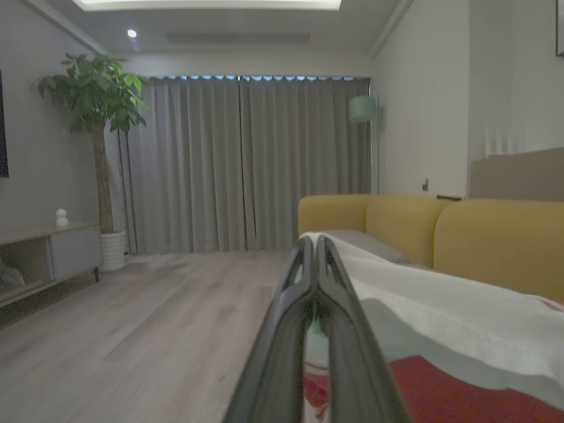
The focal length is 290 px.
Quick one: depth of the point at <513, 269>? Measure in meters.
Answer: 0.860
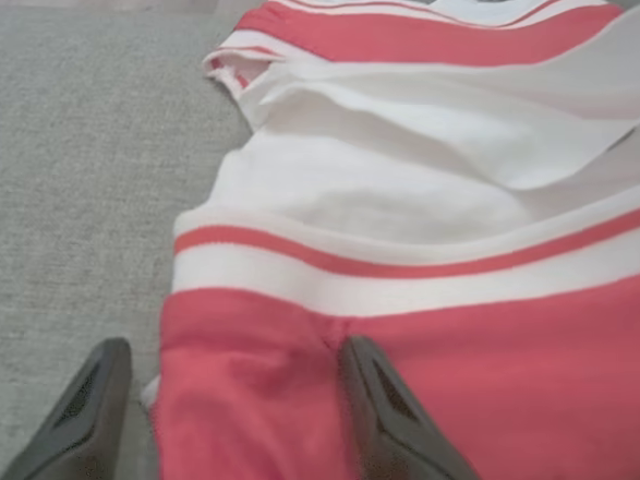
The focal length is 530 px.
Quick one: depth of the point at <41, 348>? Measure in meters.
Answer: 0.102
